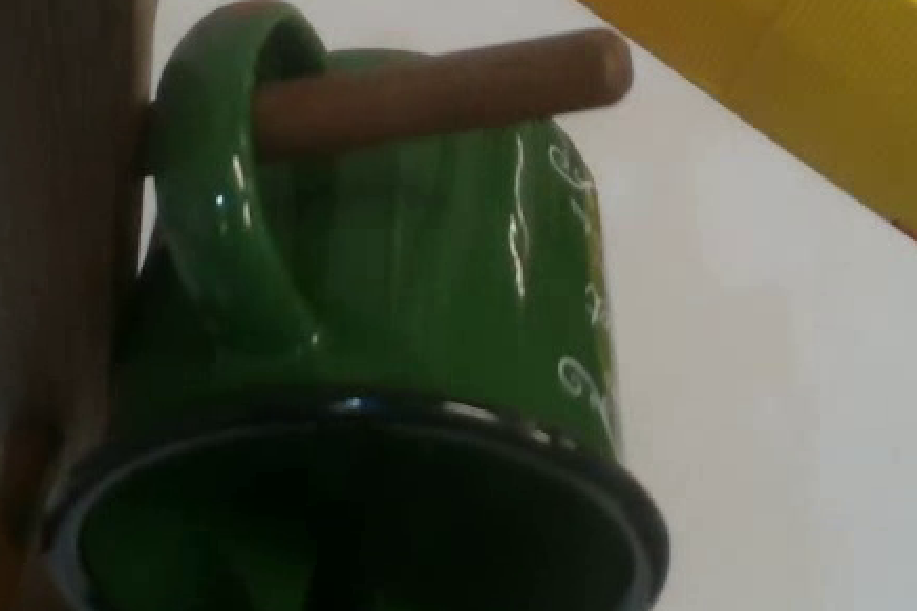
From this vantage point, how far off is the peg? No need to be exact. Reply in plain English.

Looks like 15 cm.

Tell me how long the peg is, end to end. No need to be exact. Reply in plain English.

Estimated 4 cm.

